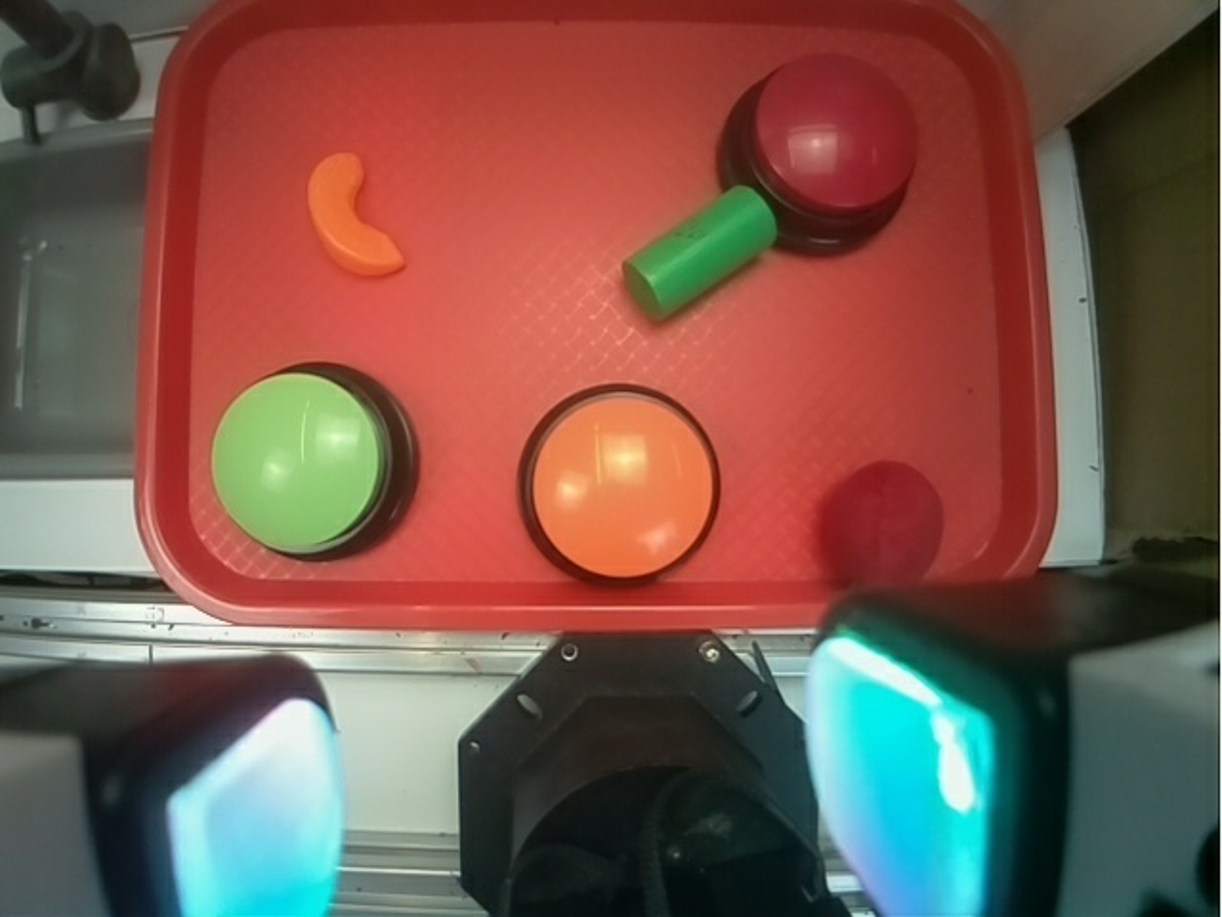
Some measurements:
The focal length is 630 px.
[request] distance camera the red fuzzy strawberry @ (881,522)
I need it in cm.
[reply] 25.1
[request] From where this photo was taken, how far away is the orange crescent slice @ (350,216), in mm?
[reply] 287
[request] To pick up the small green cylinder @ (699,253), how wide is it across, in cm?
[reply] 3.0
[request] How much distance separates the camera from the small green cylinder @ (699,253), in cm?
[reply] 26.9
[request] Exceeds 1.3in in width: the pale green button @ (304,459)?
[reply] yes
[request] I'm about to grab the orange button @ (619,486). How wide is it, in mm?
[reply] 81
